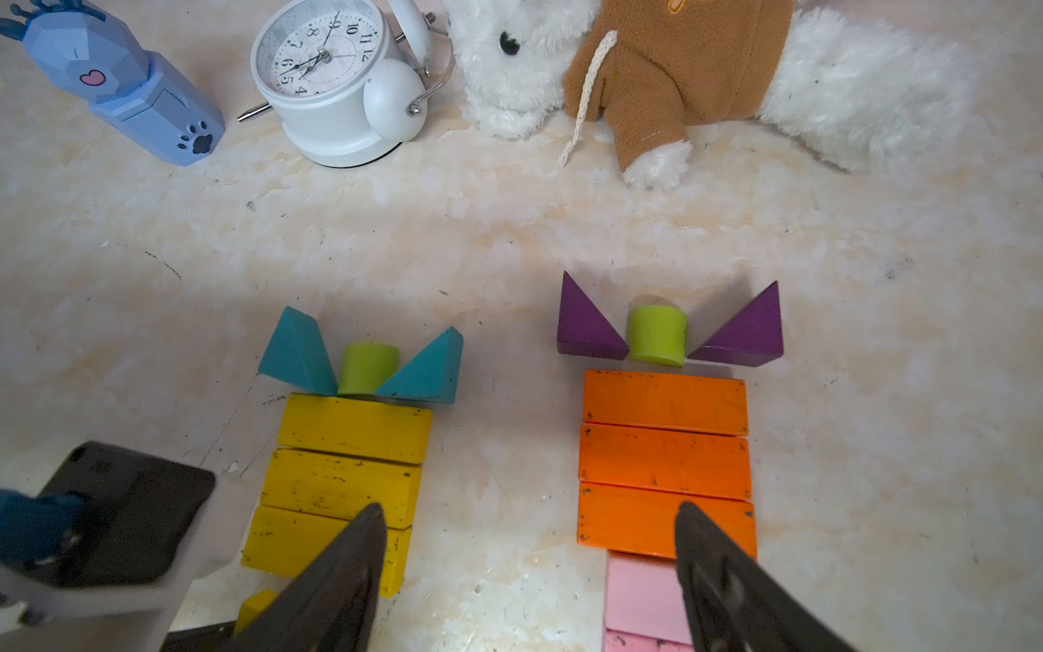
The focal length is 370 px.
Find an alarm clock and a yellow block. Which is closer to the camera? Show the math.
Alarm clock: at (334, 77), depth: about 26.3 cm
Yellow block: at (345, 426), depth: about 22.2 cm
Compare the depths: 22.2 < 26.3
Answer: yellow block
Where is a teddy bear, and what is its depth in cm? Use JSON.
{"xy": [867, 89], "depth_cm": 20.4}
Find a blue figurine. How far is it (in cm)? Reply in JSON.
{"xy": [168, 120], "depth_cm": 28.1}
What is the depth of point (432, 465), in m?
0.23
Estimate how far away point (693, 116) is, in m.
0.25
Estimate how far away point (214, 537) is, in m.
0.12
